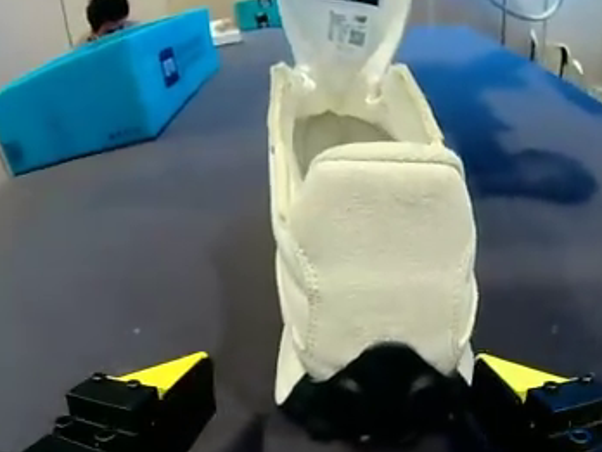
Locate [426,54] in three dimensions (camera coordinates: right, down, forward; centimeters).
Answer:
(23.4, -33.1, 61.9)

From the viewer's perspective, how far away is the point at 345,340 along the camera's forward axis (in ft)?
0.318

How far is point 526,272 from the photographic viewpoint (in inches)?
7.50

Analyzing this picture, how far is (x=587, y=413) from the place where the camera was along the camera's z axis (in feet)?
0.169

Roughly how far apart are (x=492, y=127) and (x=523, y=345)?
0.892 ft

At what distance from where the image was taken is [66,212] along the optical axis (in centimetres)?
33.5

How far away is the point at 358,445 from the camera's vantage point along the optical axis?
0.135 metres

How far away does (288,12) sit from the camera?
175mm

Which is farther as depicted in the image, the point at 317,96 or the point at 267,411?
the point at 317,96

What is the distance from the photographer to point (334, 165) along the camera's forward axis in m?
0.085

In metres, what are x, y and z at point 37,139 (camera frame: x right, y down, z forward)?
(-0.399, -0.124, 0.432)

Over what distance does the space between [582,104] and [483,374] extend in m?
0.497

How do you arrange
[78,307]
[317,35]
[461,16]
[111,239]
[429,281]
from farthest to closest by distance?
[461,16] > [111,239] > [78,307] > [317,35] > [429,281]

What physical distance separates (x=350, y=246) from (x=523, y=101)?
1.480ft

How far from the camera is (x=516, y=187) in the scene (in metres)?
0.258

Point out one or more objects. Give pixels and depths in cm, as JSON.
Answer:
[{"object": "shoe", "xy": [369, 231], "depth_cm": 8.7}]

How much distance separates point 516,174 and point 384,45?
0.594 ft
